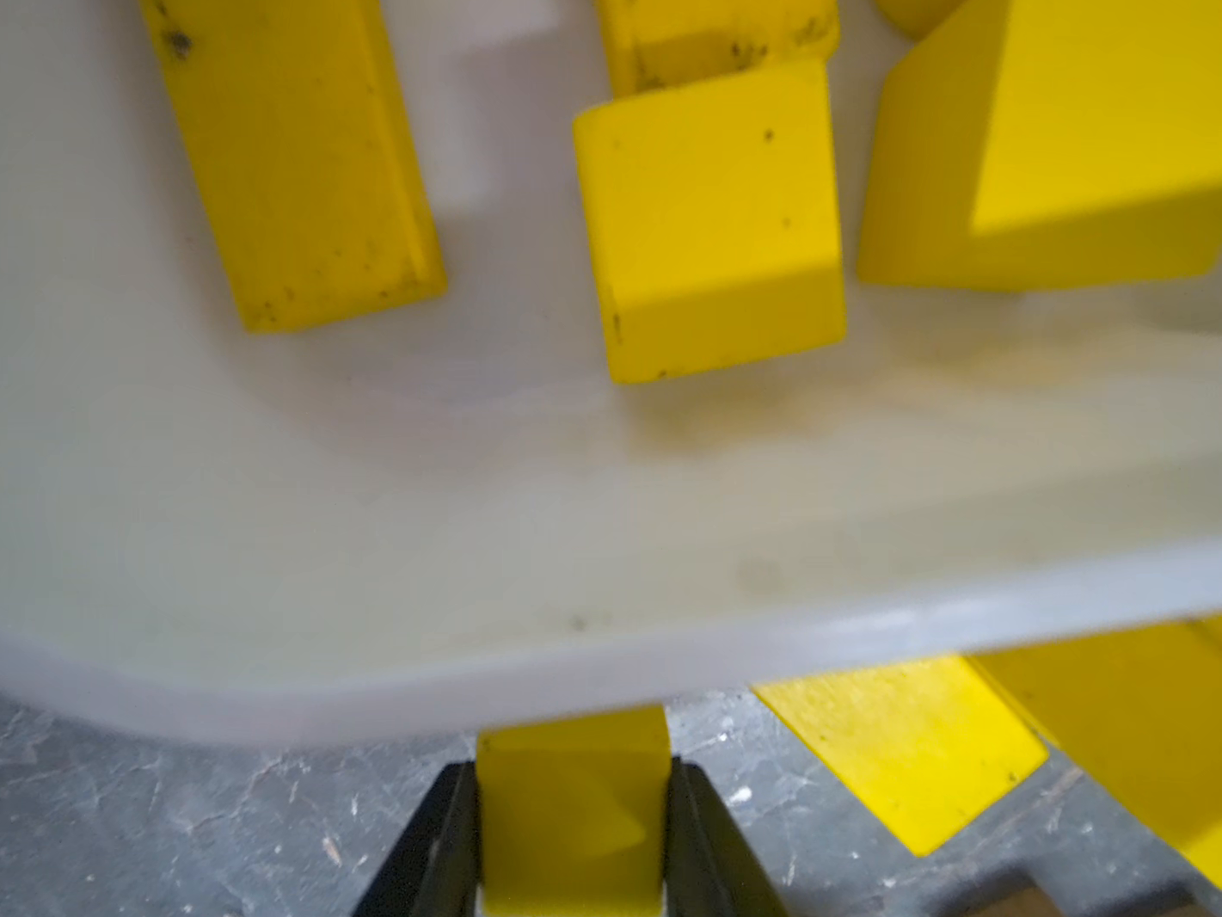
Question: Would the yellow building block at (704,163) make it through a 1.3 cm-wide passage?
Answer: no

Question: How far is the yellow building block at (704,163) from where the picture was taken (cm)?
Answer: It's roughly 6.7 cm from the lens.

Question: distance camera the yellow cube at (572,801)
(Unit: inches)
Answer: Somewhere near 3.2 in.

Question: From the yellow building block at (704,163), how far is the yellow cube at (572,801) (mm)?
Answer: About 81 mm apart.

